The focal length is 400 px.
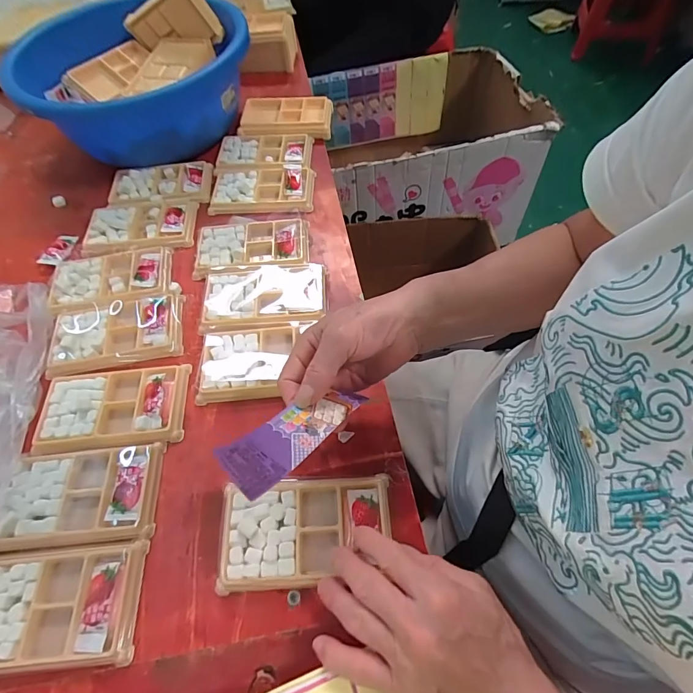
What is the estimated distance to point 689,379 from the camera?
0.189 metres

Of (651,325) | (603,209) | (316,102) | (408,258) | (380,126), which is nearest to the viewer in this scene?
(651,325)

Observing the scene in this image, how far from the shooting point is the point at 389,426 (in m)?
0.371

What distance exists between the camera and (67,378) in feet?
1.318

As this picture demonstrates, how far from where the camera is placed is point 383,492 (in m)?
0.334

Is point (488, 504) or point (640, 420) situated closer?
point (640, 420)

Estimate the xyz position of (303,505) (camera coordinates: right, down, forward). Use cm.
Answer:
(-3.6, 13.4, 33.6)

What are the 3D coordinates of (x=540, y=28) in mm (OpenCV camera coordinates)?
(1020, -1674, 2107)

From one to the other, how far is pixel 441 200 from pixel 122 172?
0.597 m

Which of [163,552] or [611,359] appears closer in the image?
[611,359]

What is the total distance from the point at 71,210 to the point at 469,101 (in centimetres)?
94.0

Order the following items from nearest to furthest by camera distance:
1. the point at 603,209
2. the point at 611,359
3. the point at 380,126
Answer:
the point at 611,359, the point at 603,209, the point at 380,126

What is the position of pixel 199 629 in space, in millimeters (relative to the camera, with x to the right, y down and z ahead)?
(-109, 210, 298)

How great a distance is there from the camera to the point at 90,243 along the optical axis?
500 millimetres

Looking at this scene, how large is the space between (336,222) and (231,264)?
0.145 meters

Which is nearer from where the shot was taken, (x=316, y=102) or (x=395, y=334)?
(x=395, y=334)

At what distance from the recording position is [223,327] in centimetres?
42.3

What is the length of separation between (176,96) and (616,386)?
554mm

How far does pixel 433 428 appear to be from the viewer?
49.5cm

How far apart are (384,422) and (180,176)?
1.483 ft

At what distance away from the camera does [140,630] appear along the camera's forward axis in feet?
0.978

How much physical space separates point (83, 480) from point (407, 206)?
2.425ft

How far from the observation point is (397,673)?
0.239 meters
